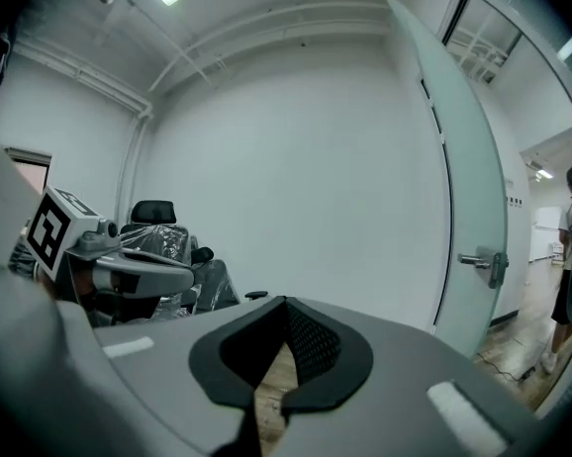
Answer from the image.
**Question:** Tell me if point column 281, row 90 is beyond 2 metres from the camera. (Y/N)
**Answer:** N

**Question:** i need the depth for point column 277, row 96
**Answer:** around 118.9 centimetres

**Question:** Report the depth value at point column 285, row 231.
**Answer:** around 116.8 centimetres

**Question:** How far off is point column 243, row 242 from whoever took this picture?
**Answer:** around 125.9 centimetres

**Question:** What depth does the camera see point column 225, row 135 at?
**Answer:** around 132.3 centimetres

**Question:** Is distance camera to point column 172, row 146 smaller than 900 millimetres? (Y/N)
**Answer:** N

